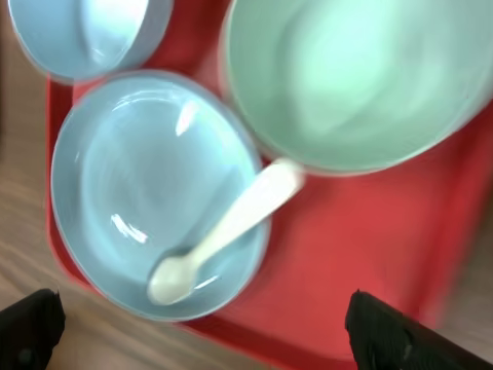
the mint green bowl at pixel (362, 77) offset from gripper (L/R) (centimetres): right: 9
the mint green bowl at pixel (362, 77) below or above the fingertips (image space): above
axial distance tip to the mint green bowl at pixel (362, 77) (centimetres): 13
